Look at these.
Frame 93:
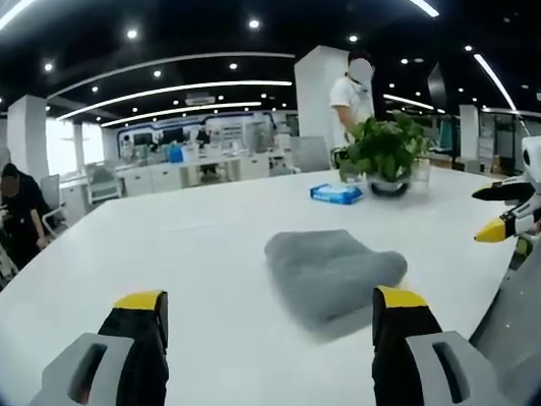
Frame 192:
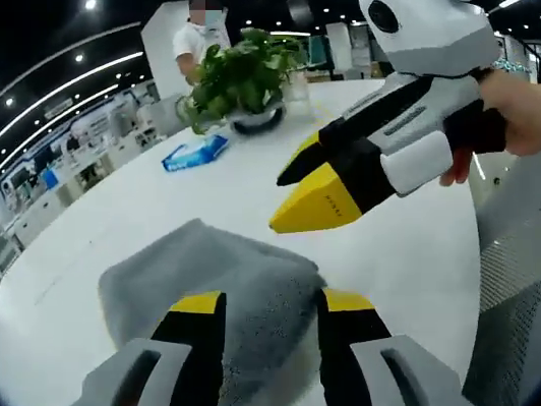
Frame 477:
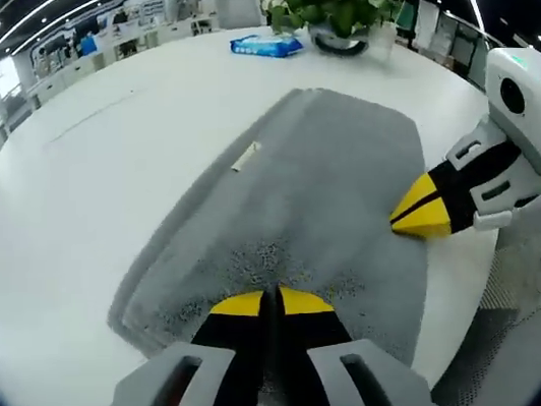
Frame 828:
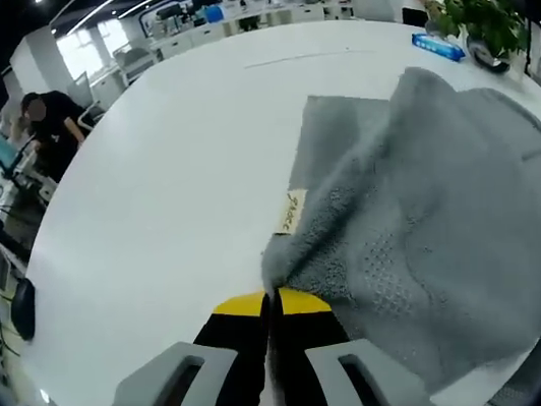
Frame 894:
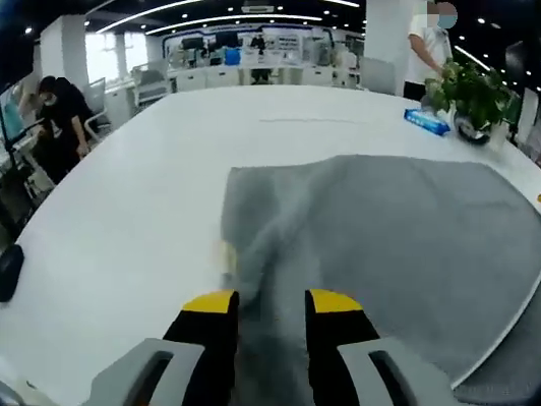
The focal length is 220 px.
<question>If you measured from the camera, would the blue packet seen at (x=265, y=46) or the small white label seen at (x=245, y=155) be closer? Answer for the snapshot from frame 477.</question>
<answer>The small white label</answer>
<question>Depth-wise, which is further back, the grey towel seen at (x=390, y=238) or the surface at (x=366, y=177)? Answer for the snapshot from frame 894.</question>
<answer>The surface at (x=366, y=177)</answer>
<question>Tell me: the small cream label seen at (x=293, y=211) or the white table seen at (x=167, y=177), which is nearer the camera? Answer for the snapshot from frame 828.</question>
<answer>The small cream label</answer>
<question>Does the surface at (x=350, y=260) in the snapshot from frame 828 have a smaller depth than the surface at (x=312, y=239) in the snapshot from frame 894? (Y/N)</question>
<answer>Y</answer>
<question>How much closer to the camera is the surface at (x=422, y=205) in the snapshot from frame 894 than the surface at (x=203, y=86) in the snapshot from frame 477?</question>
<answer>0.05 m</answer>
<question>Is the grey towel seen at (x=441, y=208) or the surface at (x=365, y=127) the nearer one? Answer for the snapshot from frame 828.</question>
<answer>The grey towel seen at (x=441, y=208)</answer>
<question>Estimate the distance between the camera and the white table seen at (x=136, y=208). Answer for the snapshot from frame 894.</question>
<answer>0.26 m</answer>
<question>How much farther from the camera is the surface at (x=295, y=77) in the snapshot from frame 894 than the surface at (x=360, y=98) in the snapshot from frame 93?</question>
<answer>1.10 m</answer>
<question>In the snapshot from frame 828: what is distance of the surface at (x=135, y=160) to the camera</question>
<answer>0.25 m</answer>
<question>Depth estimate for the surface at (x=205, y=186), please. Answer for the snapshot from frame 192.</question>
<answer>0.40 m</answer>
